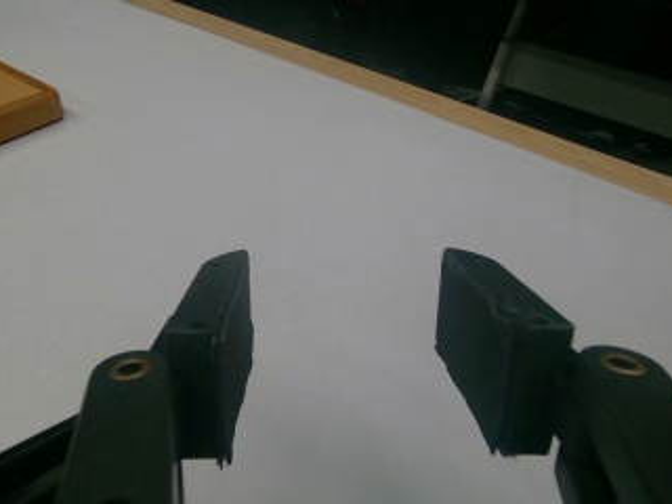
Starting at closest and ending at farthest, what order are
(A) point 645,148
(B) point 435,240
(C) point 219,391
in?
(C) point 219,391
(B) point 435,240
(A) point 645,148

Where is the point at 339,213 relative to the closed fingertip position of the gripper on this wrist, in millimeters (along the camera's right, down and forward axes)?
(0, -31, 181)

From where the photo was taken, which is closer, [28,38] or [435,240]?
[435,240]

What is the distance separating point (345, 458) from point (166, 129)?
265 mm

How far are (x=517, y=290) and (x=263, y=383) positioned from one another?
14.2 cm

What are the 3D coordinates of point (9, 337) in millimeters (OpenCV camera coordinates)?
(-145, 38, 192)

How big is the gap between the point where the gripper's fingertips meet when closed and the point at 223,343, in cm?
4.7

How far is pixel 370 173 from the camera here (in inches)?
13.09

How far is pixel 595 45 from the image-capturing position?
61.27 inches

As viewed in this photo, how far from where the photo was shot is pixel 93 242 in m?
0.240

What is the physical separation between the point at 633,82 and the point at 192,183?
1679 millimetres

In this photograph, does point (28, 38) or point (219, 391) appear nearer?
point (219, 391)

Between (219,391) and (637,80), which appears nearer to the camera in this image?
(219,391)

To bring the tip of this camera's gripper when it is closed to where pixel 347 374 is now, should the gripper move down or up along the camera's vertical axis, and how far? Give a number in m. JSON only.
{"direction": "down", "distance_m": 0.050}

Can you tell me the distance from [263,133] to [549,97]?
1.598 m

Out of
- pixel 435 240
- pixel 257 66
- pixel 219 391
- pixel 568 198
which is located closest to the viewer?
pixel 219 391

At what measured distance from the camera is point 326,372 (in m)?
0.209

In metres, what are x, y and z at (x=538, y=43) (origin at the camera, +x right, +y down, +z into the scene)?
(0.693, -0.718, 1.607)

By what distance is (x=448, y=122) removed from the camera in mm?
413

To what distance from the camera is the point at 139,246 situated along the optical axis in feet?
0.801

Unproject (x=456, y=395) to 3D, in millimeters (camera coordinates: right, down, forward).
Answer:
(55, 66, 212)

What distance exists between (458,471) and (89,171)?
270 mm

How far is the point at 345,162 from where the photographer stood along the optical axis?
33.8 centimetres

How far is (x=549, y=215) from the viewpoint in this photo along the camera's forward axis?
0.331 m

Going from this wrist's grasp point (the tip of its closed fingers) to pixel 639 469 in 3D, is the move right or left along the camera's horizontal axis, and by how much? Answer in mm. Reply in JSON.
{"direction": "right", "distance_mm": 31}

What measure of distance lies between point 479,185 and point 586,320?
125mm

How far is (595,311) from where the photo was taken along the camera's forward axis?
26.7cm
